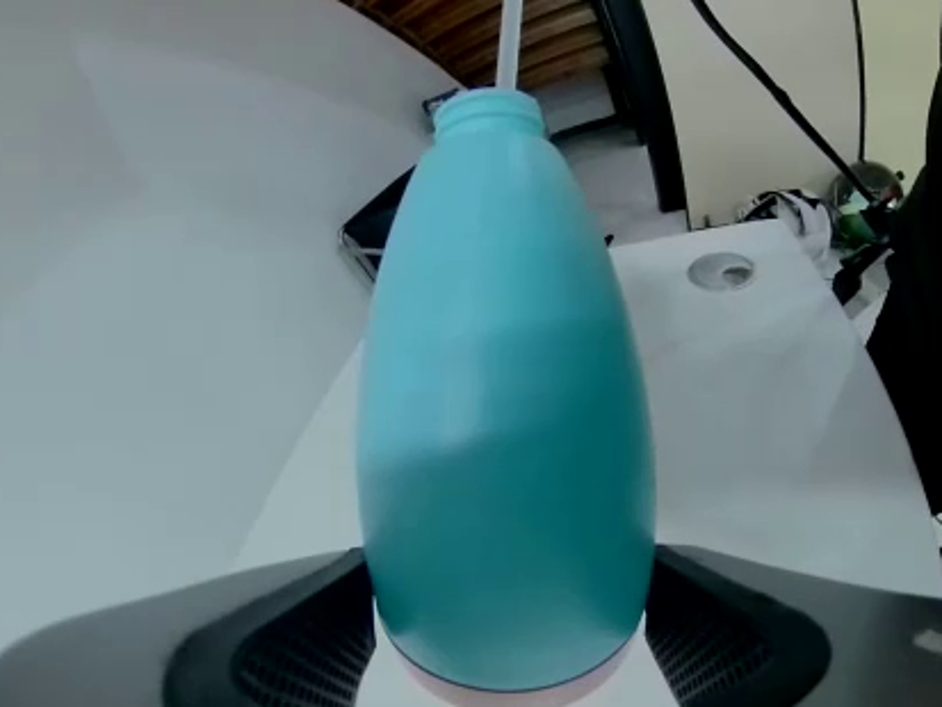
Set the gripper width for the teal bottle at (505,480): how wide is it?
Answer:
That'd be about 5.6 centimetres.
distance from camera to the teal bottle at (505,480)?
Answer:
The camera is 5.7 centimetres from the teal bottle at (505,480).
